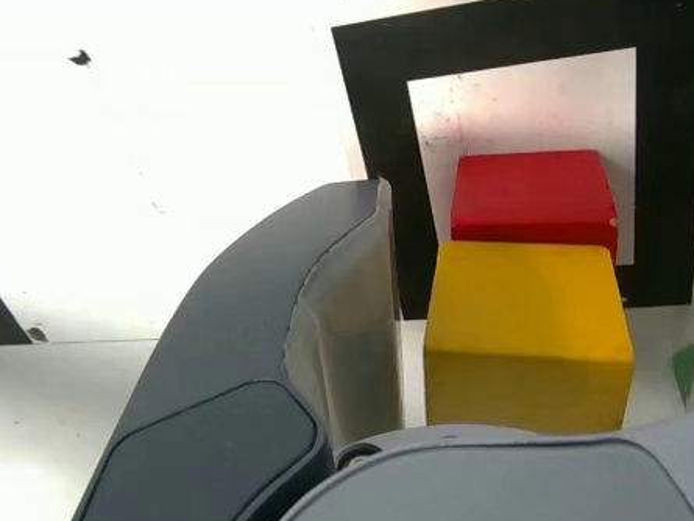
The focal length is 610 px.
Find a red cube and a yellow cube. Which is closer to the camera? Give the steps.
Red cube: at (535, 198), depth ≈ 15.7 cm
Yellow cube: at (531, 337), depth ≈ 12.1 cm
Depths: 12.1 < 15.7
Answer: yellow cube
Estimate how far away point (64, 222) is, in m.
0.23
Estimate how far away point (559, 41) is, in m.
0.16
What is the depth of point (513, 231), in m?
0.15
